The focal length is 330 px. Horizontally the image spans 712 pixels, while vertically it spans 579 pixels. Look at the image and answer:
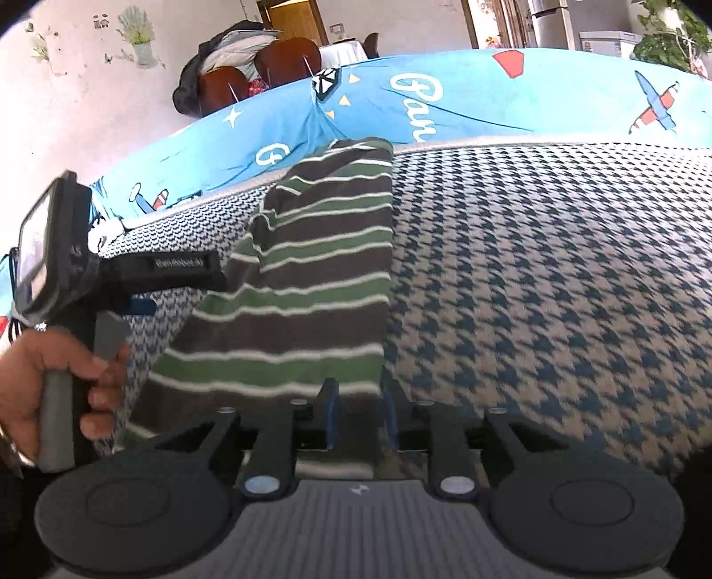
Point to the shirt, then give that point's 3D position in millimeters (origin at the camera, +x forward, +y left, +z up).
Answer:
(312, 267), at (307, 43, 39)

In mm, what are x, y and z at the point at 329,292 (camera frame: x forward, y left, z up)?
(271, 24, 14)

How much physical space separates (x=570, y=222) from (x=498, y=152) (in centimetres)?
21.2

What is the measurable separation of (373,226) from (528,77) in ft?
1.381

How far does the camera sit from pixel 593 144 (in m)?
0.395

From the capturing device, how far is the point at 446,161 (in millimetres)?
429

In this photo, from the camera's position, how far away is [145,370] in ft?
0.885

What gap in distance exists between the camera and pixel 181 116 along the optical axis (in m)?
1.513

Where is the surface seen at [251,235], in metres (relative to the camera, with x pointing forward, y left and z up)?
(0.352, 0.120, 0.083)

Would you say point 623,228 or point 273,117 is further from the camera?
point 273,117

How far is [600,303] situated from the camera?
0.190 meters

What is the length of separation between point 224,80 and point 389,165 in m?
1.606

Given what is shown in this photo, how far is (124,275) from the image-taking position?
0.178 metres

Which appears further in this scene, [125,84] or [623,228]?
[125,84]

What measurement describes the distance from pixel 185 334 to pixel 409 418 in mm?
252

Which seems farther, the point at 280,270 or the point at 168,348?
the point at 280,270

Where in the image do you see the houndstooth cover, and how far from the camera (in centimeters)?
(556, 267), 23.2 centimeters

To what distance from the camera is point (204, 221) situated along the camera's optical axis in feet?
1.720

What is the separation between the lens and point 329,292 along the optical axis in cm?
27.1
